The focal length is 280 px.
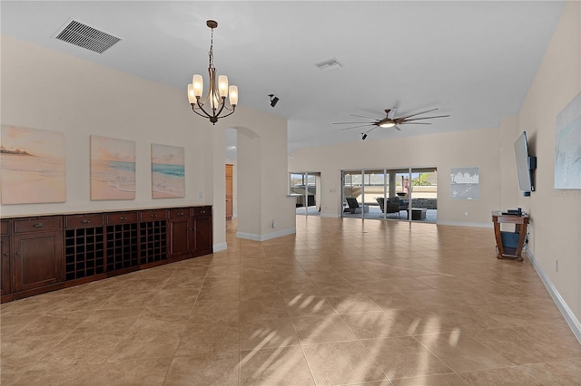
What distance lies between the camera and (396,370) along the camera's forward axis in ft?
6.37

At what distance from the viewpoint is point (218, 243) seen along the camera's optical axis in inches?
219

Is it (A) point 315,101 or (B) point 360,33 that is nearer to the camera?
(B) point 360,33

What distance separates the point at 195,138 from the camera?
5.33 m

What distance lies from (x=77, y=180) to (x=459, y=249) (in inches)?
266

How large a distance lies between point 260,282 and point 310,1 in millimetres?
3301

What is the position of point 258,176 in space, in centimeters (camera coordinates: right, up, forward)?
(-77, 40, 668)

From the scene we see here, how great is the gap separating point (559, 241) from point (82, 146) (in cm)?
600

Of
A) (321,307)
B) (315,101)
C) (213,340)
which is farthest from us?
(315,101)

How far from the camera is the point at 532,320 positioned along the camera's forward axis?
8.70ft

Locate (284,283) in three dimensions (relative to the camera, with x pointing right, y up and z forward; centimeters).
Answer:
(-8, -120, 374)

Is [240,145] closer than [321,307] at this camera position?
No

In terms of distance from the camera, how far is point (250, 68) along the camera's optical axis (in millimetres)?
4211

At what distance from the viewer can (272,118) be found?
702 cm

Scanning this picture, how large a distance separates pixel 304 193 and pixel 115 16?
10.9 m

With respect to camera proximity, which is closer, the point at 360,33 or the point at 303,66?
the point at 360,33

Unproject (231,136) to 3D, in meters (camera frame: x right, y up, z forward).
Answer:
(-1.96, 1.89, 9.36)

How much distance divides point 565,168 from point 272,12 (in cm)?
320

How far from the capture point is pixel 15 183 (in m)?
3.32

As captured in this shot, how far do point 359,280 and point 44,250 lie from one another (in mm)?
3985

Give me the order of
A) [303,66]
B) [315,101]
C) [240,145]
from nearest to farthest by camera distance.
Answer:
[303,66], [315,101], [240,145]

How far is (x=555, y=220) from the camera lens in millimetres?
3209

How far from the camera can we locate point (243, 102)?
5906mm
